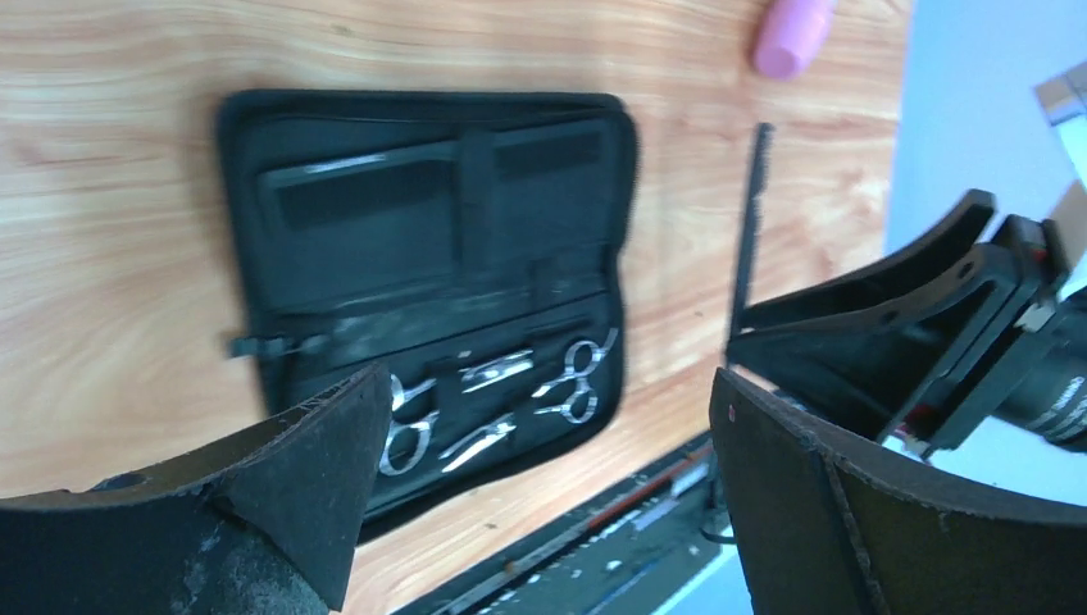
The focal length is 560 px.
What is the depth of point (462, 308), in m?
0.29
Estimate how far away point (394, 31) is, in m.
0.25
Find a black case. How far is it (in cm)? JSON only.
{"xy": [432, 205], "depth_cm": 26.5}
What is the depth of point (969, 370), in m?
0.21
